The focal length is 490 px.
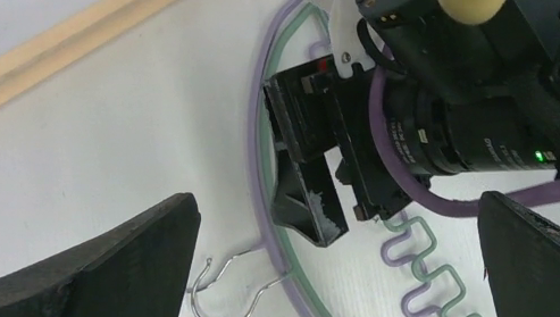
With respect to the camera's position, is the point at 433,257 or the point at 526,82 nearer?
the point at 526,82

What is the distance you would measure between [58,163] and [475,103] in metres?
0.318

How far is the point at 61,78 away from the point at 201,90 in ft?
0.349

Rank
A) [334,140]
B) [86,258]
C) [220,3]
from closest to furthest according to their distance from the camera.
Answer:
[86,258]
[334,140]
[220,3]

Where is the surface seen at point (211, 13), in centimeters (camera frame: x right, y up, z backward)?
(-5.8, 12.7, -43.4)

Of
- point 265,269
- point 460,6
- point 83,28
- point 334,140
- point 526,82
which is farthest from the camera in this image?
point 265,269

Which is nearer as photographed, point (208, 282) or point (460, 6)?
point (460, 6)

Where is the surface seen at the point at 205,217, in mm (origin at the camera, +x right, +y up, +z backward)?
(-58, -47, -404)

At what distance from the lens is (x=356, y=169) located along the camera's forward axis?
263mm

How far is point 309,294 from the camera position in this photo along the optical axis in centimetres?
39.7

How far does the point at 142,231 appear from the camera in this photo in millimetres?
113

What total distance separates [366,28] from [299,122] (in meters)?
0.060

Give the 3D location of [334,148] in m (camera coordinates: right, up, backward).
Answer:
(0.033, 0.006, -0.289)

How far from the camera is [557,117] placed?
0.160m

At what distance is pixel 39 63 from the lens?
15.11 inches

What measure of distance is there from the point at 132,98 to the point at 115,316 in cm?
33.3

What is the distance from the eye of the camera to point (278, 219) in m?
0.337

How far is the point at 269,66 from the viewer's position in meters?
0.431

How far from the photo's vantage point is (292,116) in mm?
262

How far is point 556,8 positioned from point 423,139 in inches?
3.53

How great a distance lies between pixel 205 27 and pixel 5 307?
1.254 ft

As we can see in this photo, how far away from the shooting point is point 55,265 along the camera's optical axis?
0.098 m
